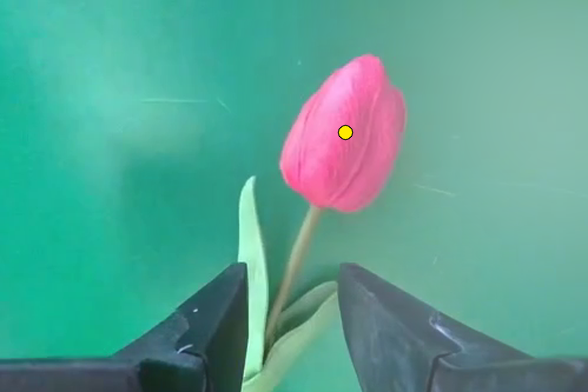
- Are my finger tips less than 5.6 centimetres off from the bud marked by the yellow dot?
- yes
